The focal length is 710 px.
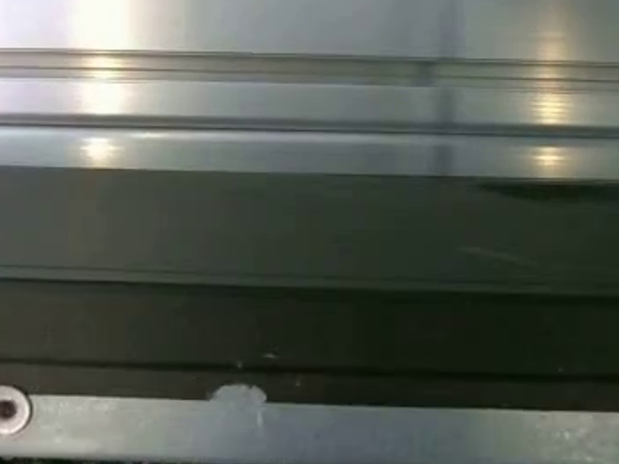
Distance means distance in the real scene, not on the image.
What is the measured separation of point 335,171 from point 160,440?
18.3 cm

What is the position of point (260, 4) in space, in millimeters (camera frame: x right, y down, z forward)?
(-17, -78, 237)

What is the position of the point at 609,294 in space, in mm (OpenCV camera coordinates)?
(30, 6, 72)

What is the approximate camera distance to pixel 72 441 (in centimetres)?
7.2

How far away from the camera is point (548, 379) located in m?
0.072

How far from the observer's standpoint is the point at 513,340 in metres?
0.071

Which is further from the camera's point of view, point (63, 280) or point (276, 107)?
point (276, 107)

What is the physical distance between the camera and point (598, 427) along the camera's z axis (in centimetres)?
7.3

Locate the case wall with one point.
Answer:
(296, 281)

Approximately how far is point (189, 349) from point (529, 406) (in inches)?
1.36

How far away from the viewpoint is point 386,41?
0.241 meters

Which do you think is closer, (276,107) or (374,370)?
(374,370)

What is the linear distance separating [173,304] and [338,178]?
0.584 ft

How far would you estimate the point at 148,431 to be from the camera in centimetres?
7.2

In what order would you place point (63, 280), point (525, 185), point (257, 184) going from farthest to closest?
1. point (525, 185)
2. point (257, 184)
3. point (63, 280)

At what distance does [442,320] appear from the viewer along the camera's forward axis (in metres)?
0.071

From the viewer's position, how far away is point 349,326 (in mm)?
70
